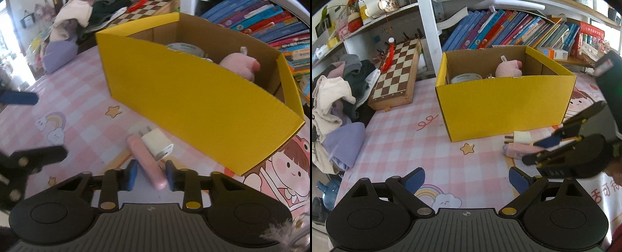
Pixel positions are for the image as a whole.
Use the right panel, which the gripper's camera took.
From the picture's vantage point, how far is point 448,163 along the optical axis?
0.790 ft

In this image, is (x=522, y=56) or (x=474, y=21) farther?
(x=474, y=21)

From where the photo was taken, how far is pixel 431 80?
0.479 m

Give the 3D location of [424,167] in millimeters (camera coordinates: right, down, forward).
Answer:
(-75, 58, 240)

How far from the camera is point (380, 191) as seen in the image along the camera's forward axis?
0.078m

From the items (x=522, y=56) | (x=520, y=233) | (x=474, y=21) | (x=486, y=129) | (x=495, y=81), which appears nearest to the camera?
(x=520, y=233)

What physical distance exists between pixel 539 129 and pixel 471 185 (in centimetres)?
17.4

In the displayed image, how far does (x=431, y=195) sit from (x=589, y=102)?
1.559 ft

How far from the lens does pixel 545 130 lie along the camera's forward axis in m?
0.264

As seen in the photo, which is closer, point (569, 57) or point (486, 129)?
point (486, 129)

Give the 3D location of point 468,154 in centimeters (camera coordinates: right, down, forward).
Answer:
(0.2, 3.6, 24.9)

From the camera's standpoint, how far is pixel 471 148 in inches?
10.11

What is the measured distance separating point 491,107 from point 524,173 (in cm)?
13.3

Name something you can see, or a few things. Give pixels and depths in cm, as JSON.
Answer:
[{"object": "box", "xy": [504, 108], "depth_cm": 22.5}, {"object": "chessboard", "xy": [397, 72], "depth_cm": 38.5}, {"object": "bench", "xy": [405, 139], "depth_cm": 29.3}, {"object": "rainbow", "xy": [428, 191], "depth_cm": 20.9}]

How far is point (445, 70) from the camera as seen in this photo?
281 millimetres

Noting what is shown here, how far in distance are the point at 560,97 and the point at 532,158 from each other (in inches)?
4.98

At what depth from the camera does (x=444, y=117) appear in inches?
9.00

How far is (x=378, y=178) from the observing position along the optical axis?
0.230 meters
